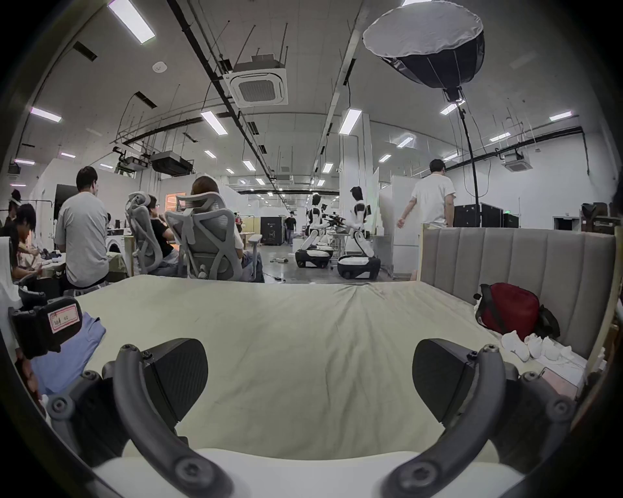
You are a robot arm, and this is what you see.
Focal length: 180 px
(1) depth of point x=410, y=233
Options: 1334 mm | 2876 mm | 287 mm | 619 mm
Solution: 2876 mm
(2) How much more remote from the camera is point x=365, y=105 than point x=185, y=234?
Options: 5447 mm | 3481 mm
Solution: 3481 mm
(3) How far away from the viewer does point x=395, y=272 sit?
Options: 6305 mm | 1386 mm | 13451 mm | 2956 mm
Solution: 2956 mm
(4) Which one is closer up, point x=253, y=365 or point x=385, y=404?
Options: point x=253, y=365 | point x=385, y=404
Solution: point x=385, y=404
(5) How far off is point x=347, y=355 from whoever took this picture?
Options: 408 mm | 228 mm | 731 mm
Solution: 408 mm
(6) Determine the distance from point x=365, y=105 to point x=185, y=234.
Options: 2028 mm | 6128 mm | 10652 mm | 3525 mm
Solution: 6128 mm
